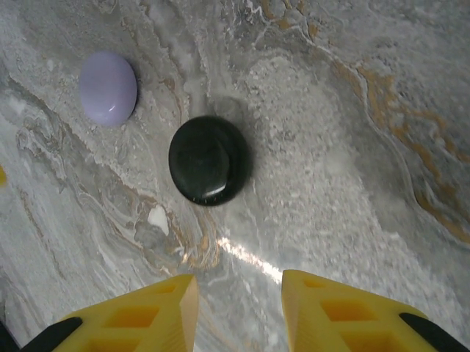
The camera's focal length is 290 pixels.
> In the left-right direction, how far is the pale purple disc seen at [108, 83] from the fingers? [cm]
left: 8.2cm
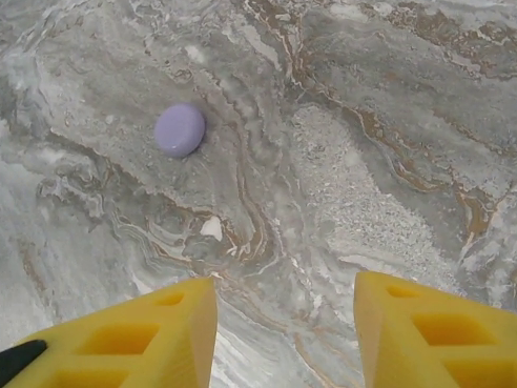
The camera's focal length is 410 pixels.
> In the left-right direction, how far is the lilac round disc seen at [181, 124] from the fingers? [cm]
left: 8.8cm
